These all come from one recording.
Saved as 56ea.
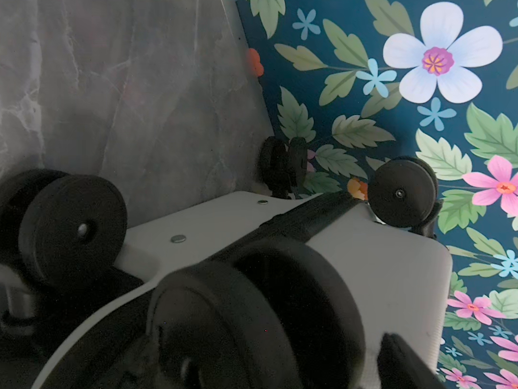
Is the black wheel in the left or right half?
Left
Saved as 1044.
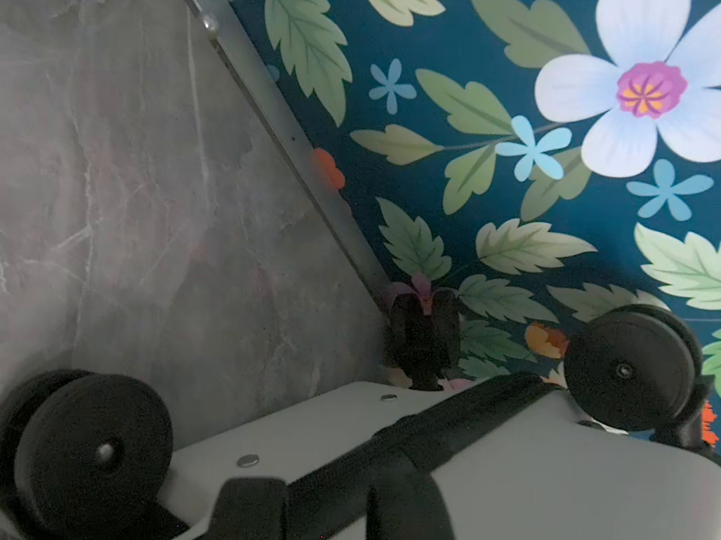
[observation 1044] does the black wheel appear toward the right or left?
Left
